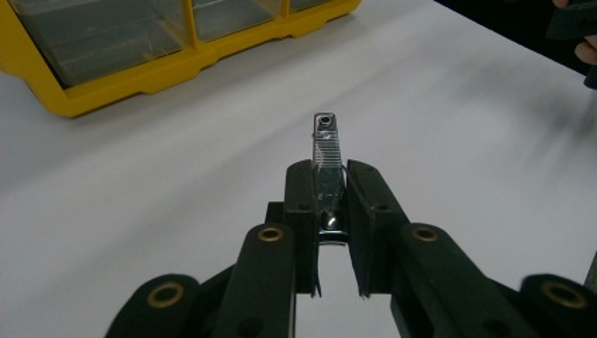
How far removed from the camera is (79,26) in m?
0.227

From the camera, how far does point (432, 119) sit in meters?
0.332

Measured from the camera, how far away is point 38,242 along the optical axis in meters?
0.202

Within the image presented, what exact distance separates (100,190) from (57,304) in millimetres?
80

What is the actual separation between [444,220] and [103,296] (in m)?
0.259

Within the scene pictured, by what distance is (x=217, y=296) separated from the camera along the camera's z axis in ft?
0.212

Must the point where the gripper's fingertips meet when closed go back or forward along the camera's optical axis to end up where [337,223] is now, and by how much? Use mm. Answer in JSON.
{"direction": "back", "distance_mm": 24}

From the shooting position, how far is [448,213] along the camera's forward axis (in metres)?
0.264

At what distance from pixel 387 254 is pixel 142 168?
0.742 ft

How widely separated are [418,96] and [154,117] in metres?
0.282

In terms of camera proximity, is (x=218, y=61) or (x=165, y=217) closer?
(x=165, y=217)

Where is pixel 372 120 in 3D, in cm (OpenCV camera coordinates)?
(7.6, -5.1, 31.7)

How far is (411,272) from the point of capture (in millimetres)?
63

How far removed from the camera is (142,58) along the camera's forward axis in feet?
0.911

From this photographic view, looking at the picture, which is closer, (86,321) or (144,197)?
(86,321)

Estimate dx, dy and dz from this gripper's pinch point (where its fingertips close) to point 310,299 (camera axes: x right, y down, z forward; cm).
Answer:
(-0.2, 8.1, 9.3)

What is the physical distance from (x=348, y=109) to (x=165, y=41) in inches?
7.43

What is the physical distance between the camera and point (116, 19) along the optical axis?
0.240 m

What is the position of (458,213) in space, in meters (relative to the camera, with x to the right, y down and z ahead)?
(0.139, 0.039, 0.266)

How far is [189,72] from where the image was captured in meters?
0.305

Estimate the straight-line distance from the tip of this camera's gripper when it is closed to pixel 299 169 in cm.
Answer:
1.9

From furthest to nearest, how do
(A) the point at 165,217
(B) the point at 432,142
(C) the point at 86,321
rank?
(B) the point at 432,142 → (A) the point at 165,217 → (C) the point at 86,321

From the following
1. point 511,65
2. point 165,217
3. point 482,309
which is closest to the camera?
point 482,309

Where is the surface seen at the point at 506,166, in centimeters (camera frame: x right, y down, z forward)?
(21.0, -0.2, 30.7)

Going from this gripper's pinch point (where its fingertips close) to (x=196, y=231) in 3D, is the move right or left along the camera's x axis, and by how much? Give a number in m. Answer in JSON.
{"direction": "left", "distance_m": 0.084}

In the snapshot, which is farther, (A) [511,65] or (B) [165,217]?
(A) [511,65]

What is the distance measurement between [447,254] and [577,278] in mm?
280
